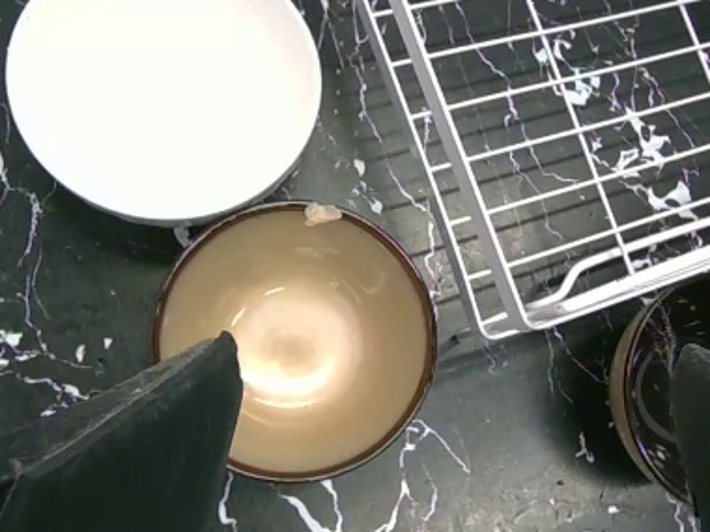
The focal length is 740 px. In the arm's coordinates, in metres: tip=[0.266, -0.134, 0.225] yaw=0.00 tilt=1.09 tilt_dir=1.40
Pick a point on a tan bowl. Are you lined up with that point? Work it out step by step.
Tan bowl: at (322, 303)
Where the gripper would land, going straight down: (329, 381)
Error right in the picture: about -0.005 m
Error up in the picture: about 0.035 m
Picture right, in the arm's axes = (cos(yaw), sin(yaw)) = (cos(0.00), sin(0.00)) = (1.000, 0.000)
Picture up, in the arm's axes = (-sin(yaw), cos(yaw)) = (0.000, 1.000)
Move = error right * picture right + error up * picture up = -0.005 * (1.000, 0.000) + 0.035 * (0.000, 1.000) = (-0.005, 0.035) m
Target = tip + move = (0.266, -0.134) + (-0.005, 0.035) = (0.261, -0.099) m
Length of the move = sqrt((-0.005)^2 + 0.035^2) = 0.035 m
Lined up (within 0.02 m)? 0.035 >= 0.02, so no
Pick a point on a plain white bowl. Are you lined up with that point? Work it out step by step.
Plain white bowl: at (165, 68)
Where the gripper would land, going straight down: (329, 381)
Error right in the picture: about -0.076 m
Error up in the picture: about 0.120 m
Picture right, in the arm's axes = (cos(yaw), sin(yaw)) = (cos(0.00), sin(0.00)) = (1.000, 0.000)
Picture up, in the arm's axes = (-sin(yaw), cos(yaw)) = (0.000, 1.000)
Move = error right * picture right + error up * picture up = -0.076 * (1.000, 0.000) + 0.120 * (0.000, 1.000) = (-0.076, 0.120) m
Target = tip + move = (0.266, -0.134) + (-0.076, 0.120) = (0.190, -0.014) m
Length of the move = sqrt((-0.076)^2 + 0.120^2) = 0.142 m
Lined up (within 0.02 m)? 0.142 >= 0.02, so no
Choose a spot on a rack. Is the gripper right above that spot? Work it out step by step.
Rack: at (651, 135)
Where the gripper would land, going straight down: (329, 381)
Error right in the picture: about 0.178 m
Error up in the picture: about 0.141 m
Picture right, in the arm's axes = (cos(yaw), sin(yaw)) = (cos(0.00), sin(0.00)) = (1.000, 0.000)
Picture up, in the arm's axes = (-sin(yaw), cos(yaw)) = (0.000, 1.000)
Move = error right * picture right + error up * picture up = 0.178 * (1.000, 0.000) + 0.141 * (0.000, 1.000) = (0.178, 0.141) m
Target = tip + move = (0.266, -0.134) + (0.178, 0.141) = (0.444, 0.007) m
Length of the move = sqrt(0.178^2 + 0.141^2) = 0.227 m
Lined up (within 0.02 m)? 0.227 >= 0.02, so no
